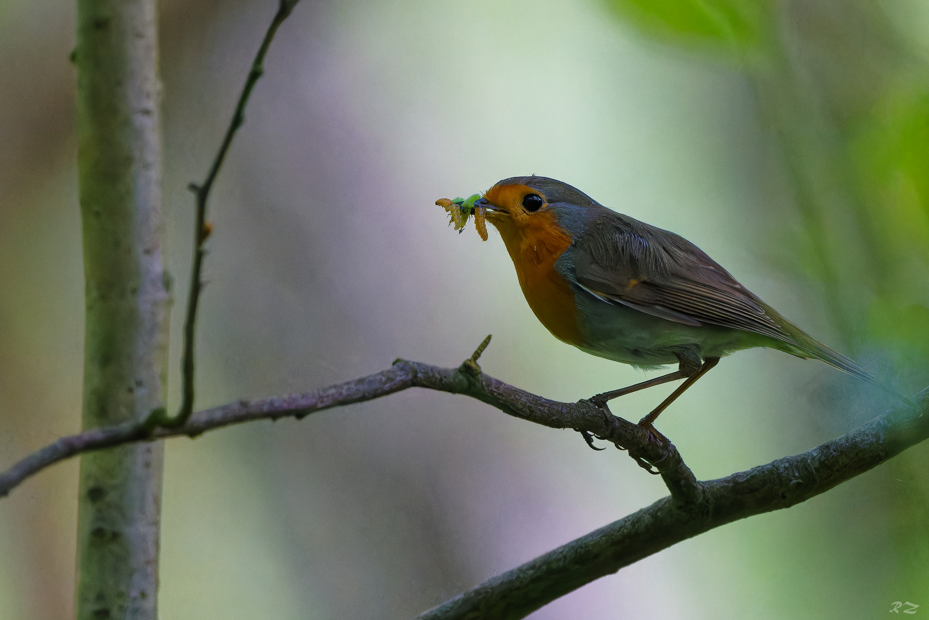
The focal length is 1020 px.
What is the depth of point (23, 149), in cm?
37.8
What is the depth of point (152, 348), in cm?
25.9
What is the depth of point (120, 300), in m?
0.258
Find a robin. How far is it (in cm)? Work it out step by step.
Location: (633, 290)
Edges: (474, 204), (875, 382)
Apparent span = √((875 − 474)² + (382 − 204)²) = 439 px
True span ≈ 12.6 cm
Distance from the camera = focal length × true span / apparent span = 1020 × 12.6 / 439 = 29.3 cm
